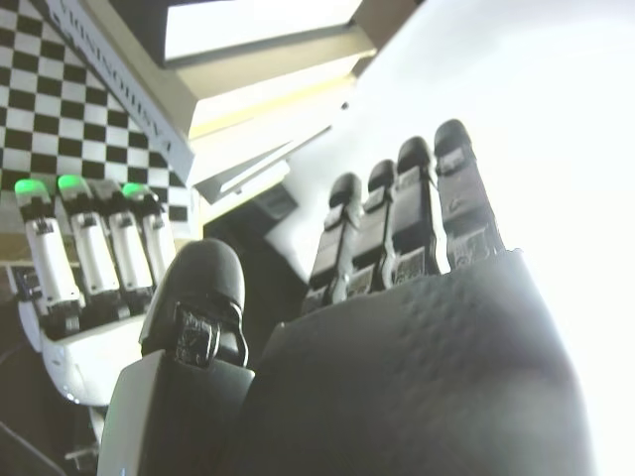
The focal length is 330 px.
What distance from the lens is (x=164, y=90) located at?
17.6 cm

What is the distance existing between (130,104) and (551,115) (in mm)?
361

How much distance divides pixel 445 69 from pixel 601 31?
0.137 metres

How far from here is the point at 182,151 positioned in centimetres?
19.4

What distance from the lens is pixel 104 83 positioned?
0.208m

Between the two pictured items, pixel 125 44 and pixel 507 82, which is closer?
pixel 125 44

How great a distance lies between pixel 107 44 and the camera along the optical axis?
0.592ft

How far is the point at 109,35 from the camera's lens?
7.03 inches

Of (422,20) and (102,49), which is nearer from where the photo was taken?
(102,49)

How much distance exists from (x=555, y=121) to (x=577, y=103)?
0.023 meters

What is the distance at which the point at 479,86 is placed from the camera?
344 mm

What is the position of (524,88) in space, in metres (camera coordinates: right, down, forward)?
(0.183, -0.162, 0.321)

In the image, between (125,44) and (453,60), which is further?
(453,60)

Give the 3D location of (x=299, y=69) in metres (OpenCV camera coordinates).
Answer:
(-0.025, -0.116, 0.206)

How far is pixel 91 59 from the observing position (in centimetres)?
20.1

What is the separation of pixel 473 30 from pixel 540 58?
7.0 centimetres

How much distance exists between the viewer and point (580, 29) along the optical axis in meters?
0.272

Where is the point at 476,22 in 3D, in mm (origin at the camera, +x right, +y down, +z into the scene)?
(134, -225, 315)

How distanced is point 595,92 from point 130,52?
364 millimetres

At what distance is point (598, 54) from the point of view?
0.274m

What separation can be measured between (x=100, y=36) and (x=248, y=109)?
8.8 cm
